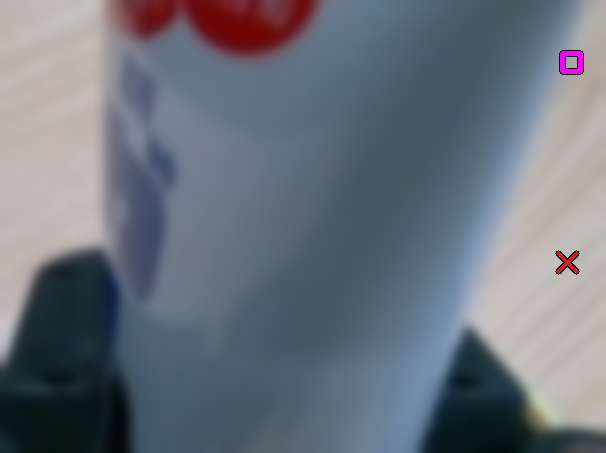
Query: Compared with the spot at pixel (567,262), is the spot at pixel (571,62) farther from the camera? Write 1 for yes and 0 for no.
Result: 1
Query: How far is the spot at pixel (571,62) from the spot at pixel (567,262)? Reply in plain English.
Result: A string stretched from the spot at pixel (571,62) to the spot at pixel (567,262) would measure 3.9 inches.
